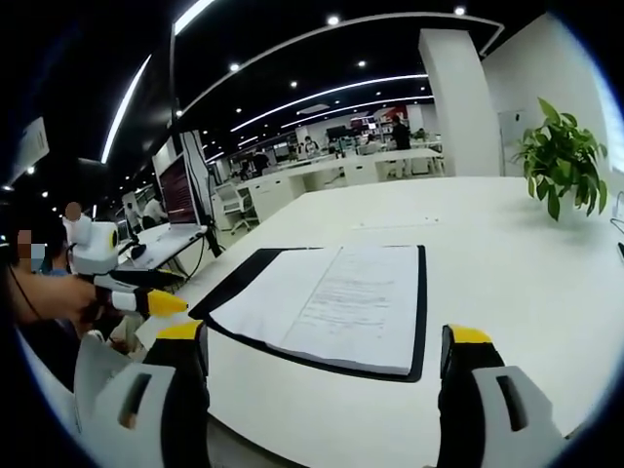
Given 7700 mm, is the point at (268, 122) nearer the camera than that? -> Yes.
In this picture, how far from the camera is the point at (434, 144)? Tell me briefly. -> Along the camera's viewing axis, the point at (434, 144) is 398.2 cm out.
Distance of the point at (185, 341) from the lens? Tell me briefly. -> The range from the camera to the point at (185, 341) is 7.4 cm.
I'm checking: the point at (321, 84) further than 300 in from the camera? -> No.
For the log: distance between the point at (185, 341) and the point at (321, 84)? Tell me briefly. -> Taking depth into account, the point at (185, 341) and the point at (321, 84) are 555.7 cm apart.
